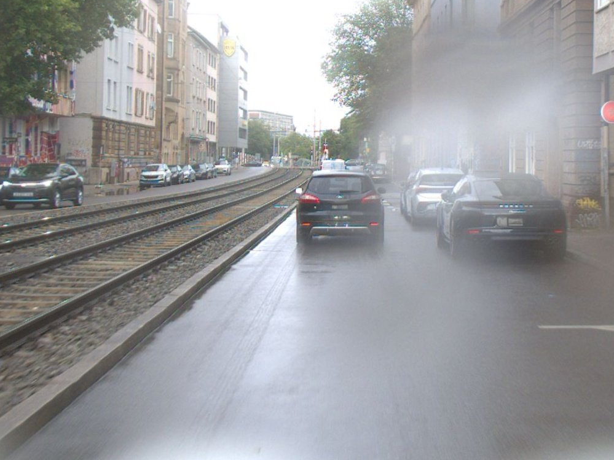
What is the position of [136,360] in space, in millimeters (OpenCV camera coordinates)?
(-1359, 994, 8130)

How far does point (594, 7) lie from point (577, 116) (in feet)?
9.10

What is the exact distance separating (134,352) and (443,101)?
175 ft

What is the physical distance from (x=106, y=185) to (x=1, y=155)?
29.9ft

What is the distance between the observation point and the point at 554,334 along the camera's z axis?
9097 millimetres

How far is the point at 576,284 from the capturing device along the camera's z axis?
1285cm

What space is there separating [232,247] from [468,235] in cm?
433

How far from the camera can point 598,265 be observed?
1516 cm

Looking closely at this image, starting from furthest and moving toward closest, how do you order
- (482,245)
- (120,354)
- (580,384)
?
(482,245), (120,354), (580,384)

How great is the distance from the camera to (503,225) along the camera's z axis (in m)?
16.1

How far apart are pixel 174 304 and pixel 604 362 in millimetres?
4565

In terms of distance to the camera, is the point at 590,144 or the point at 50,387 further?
the point at 590,144

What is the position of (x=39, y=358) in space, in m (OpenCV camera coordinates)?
(-2.10, 0.96, 8.06)

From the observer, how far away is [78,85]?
69.5 m

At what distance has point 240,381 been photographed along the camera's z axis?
731 cm

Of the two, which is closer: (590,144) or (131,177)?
(590,144)

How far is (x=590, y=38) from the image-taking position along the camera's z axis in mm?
25291

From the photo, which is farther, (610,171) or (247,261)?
(610,171)

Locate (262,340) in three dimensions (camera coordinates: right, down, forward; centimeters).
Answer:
(-39, 92, 885)

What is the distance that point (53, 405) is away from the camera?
20.6 feet

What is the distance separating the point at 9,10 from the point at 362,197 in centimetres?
2932

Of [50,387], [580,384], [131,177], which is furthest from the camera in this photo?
[131,177]

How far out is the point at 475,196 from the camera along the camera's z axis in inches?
633
